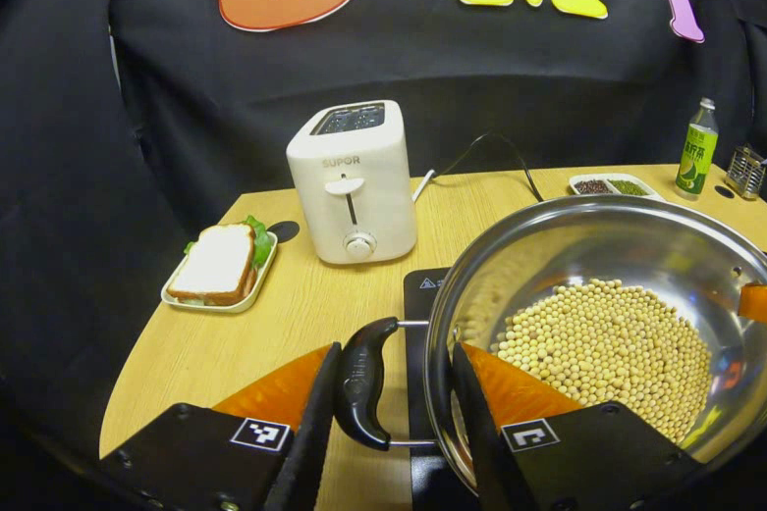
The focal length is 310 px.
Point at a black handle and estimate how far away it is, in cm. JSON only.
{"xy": [357, 383], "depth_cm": 11.4}
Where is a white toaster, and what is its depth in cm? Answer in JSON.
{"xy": [345, 150], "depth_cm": 28.0}
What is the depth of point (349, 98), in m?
0.522
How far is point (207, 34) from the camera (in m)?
0.416
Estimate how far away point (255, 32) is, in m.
0.434
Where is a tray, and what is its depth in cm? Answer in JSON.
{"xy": [170, 299], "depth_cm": 27.8}
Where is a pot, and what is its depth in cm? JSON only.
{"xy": [580, 238], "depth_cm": 20.9}
